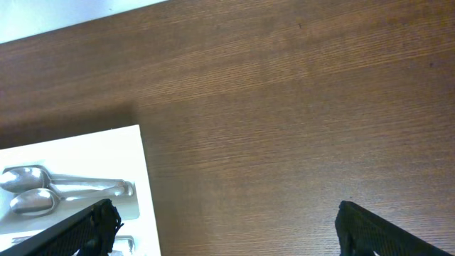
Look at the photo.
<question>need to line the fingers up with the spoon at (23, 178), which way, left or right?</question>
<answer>Left.</answer>
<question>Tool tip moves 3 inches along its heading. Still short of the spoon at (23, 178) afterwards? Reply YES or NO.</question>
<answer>YES.</answer>
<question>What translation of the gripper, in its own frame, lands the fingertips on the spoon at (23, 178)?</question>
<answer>11.9 inches left, 5.5 inches down and 8.0 inches forward.</answer>
